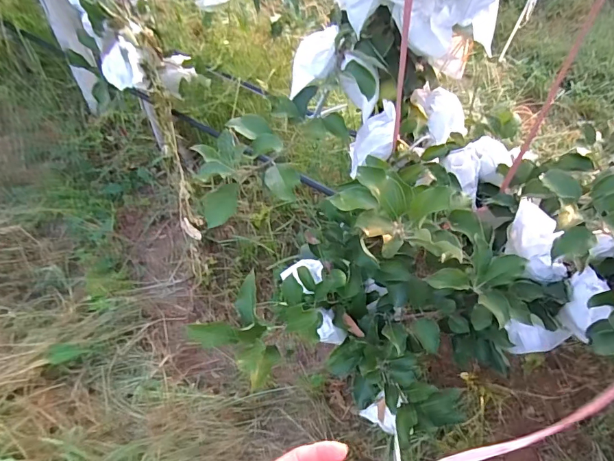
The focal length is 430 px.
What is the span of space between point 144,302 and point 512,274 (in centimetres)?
111.8

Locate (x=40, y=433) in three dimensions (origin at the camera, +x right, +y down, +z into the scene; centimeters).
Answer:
(-65.1, 49.7, 109.5)

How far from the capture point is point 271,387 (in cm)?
122.0

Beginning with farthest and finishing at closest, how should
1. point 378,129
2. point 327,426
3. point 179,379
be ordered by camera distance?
1. point 179,379
2. point 327,426
3. point 378,129

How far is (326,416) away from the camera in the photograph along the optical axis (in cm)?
113.6

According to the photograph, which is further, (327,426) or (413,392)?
(327,426)

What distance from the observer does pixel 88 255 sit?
1387mm

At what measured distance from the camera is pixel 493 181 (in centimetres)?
82.8

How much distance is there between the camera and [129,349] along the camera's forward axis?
4.375ft

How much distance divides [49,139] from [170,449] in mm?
1256

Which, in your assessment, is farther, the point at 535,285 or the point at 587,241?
the point at 535,285

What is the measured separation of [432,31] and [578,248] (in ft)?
1.247

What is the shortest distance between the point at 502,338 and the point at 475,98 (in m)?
0.533

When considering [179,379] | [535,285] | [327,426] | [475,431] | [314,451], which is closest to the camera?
[314,451]

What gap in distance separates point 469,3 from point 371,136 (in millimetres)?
251

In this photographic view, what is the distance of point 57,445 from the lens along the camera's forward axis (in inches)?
43.27

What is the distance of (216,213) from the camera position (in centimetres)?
73.8

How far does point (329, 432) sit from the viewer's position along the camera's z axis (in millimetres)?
1123

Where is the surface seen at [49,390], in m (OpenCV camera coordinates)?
(-0.687, 0.429, 1.194)

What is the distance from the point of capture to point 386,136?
0.742 metres

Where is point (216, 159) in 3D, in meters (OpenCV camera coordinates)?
(-0.146, -0.116, 0.709)

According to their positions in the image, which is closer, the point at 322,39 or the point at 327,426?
the point at 322,39

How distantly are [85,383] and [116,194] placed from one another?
615 millimetres
